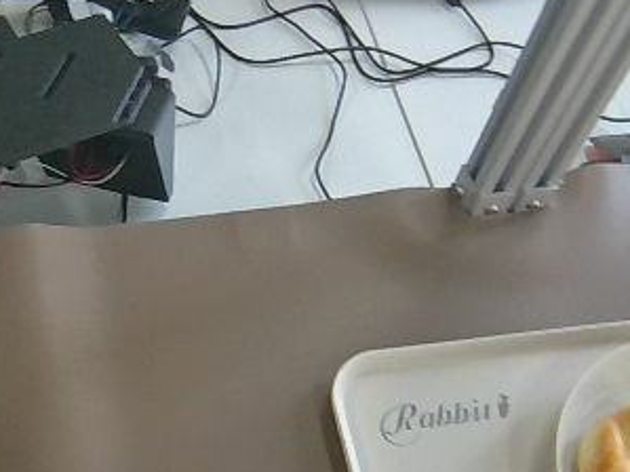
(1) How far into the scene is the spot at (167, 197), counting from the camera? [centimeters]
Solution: 81.6 cm.
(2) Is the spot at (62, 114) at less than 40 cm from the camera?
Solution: No.
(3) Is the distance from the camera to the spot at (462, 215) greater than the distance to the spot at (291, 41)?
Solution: No.
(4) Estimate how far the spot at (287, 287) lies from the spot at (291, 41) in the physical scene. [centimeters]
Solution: 37.5 cm.
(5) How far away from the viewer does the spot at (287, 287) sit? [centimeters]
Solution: 67.5 cm.
